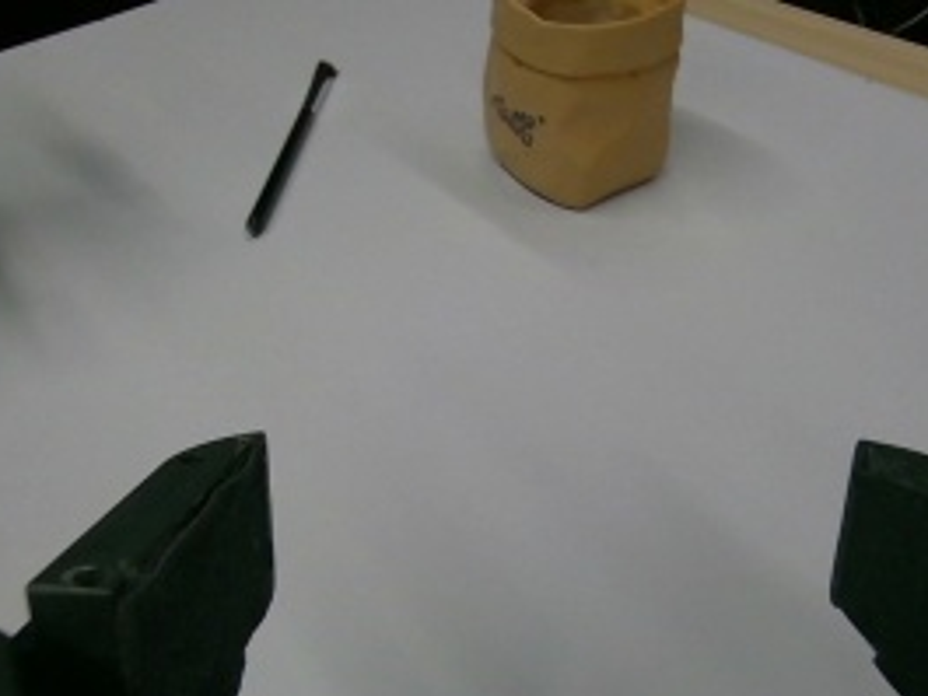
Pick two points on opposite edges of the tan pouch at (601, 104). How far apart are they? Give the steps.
Actual size ≈ 7.5 cm
Endpoints: (488, 104), (670, 104)
Apparent size = 670 − 488 = 182 px
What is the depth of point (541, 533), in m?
0.223
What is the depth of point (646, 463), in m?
0.236
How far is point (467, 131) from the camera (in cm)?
37.6
